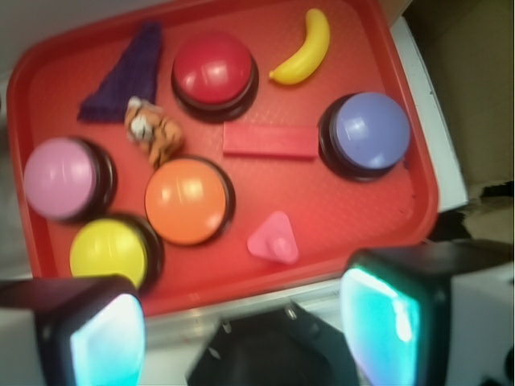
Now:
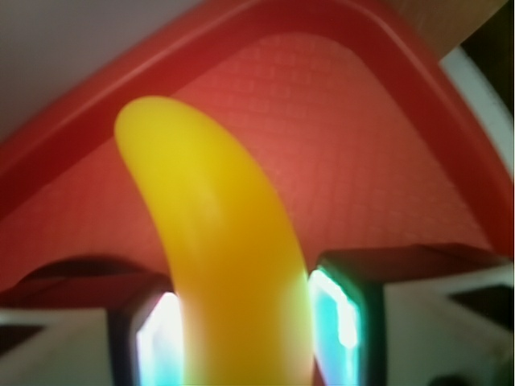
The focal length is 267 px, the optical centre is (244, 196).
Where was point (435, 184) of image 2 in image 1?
[369, 70]
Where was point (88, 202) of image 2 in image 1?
[238, 26]
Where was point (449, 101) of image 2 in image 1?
[383, 37]
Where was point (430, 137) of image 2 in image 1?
[374, 52]
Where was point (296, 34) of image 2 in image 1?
out of view
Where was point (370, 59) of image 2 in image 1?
[361, 17]
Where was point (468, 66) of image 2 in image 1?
[409, 39]
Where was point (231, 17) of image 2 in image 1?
out of view
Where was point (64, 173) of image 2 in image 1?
[232, 13]
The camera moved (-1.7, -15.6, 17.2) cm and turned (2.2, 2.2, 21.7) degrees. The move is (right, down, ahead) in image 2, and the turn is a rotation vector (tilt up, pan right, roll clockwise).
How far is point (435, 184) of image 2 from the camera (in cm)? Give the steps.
Same point in image 1: (369, 70)
Lens distortion: too large to triangulate
Depth ≈ 11.1 cm
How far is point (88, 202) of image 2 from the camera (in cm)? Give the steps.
Same point in image 1: (238, 26)
Lens distortion: too large to triangulate
Depth ≈ 10.8 cm
